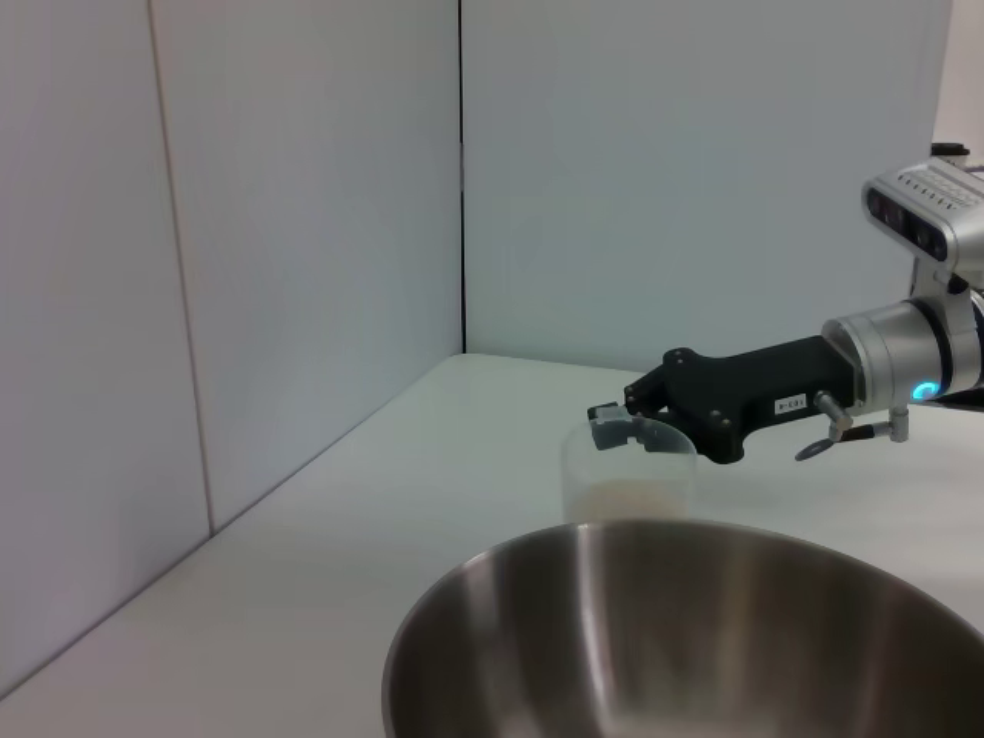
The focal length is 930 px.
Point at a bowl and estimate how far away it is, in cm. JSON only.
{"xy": [637, 629], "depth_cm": 40.9}
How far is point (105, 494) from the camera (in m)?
0.497
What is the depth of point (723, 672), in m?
0.402
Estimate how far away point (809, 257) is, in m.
0.807
